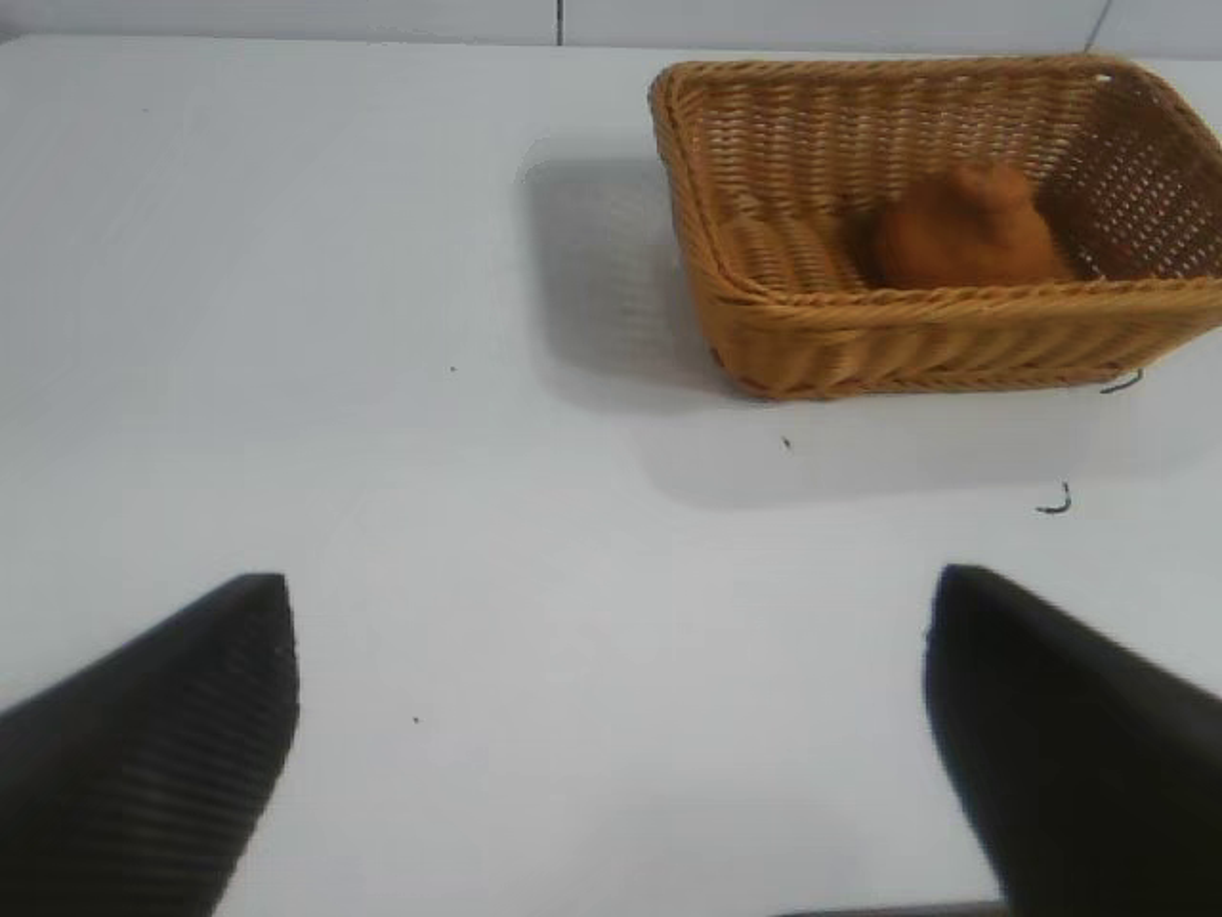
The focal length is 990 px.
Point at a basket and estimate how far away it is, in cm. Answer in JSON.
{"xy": [917, 335], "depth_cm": 42.1}
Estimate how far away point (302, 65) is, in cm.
63.7
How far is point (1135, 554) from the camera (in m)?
0.437
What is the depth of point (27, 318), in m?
0.478
